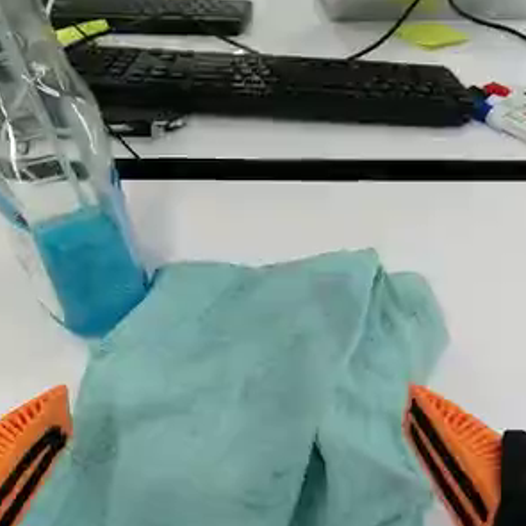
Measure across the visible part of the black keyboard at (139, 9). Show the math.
Physical size ≈ 28.3 cm
Opposite edges: (56, 6), (250, 13)
Apparent size = √((250 − 56)² + (13 − 6)²) = 194 px
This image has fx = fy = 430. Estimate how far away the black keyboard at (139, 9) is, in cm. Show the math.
Distance from the camera = focal length × physical size ÷ apparent size = 430 × 28.3 ÷ 194 = 62.7 cm
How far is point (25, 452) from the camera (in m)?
0.145
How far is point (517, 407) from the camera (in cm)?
24.7
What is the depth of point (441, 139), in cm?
42.2
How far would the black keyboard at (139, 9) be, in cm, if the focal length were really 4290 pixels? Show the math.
Distance from the camera = focal length × physical size ÷ apparent size = 4290 × 28.3 ÷ 194 = 625.8 cm
